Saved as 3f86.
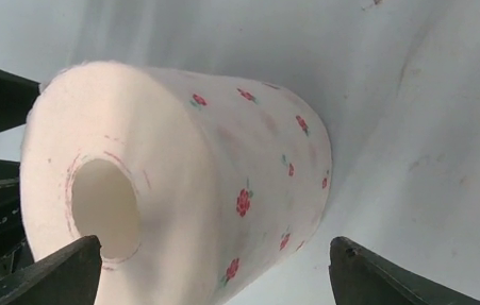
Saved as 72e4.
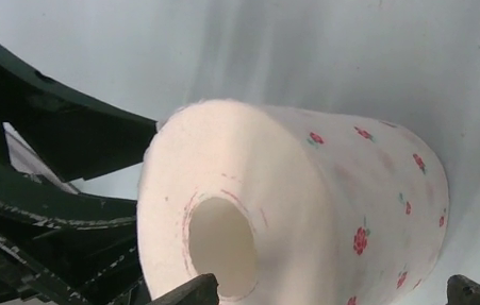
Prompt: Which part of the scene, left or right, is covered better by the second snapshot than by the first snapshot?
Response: left

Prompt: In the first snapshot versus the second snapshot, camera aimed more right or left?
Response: right

